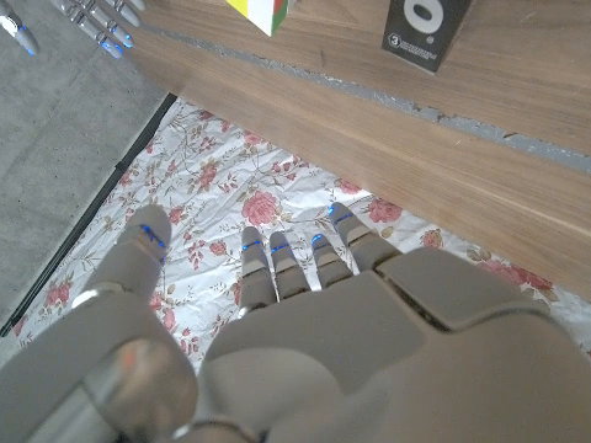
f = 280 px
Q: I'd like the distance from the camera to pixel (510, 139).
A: Roughly 25 cm from the viewpoint.
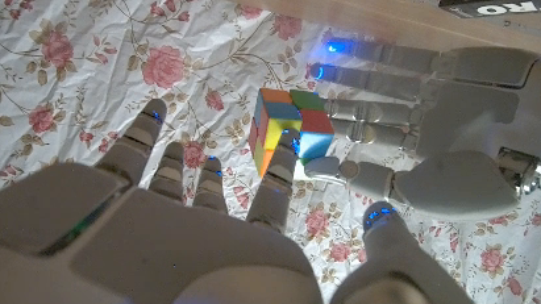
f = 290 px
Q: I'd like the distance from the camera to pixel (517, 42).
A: Roughly 53 cm from the viewpoint.
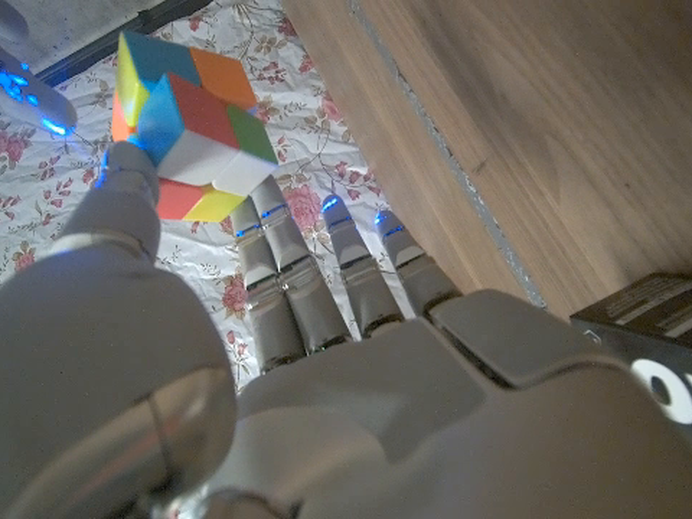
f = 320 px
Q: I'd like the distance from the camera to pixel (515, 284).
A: Roughly 28 cm from the viewpoint.
